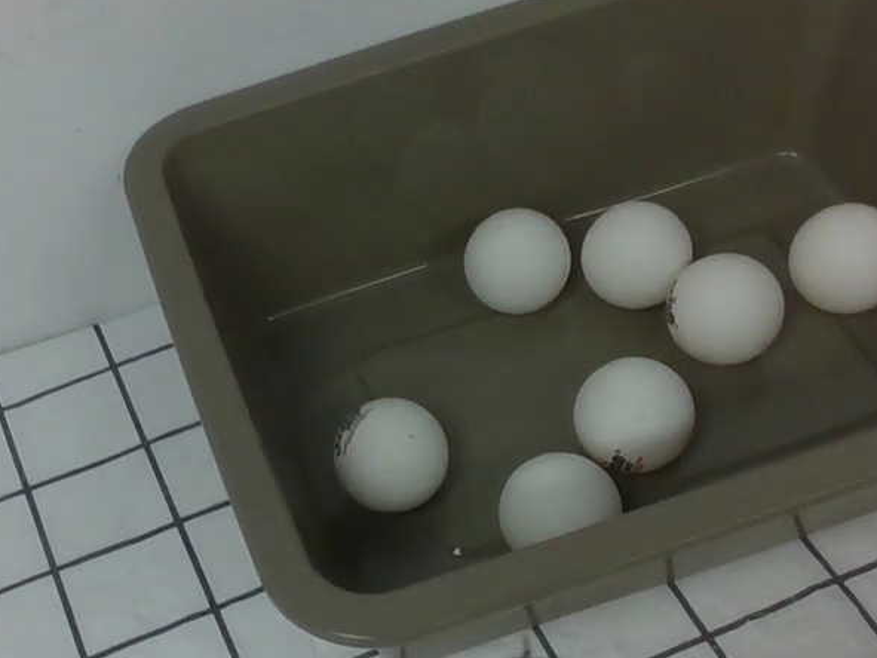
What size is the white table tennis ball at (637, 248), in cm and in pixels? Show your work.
Actual span ~ 3.9 cm
Endpoints: (603, 299), (664, 208)
Span in the image = sqrt((664 - 603)**2 + (299 - 208)**2) = 110 px
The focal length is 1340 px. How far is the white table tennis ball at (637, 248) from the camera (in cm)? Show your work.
Distance from the camera = focal length * actual span / span in the image = 1340 * 3.9 / 110 = 47.5 cm
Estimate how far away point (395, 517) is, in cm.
47.4
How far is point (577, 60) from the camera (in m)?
0.499
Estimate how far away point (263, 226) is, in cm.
50.9
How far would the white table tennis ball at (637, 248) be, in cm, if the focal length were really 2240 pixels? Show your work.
Distance from the camera = focal length * actual span / span in the image = 2240 * 3.9 / 110 = 79.4 cm
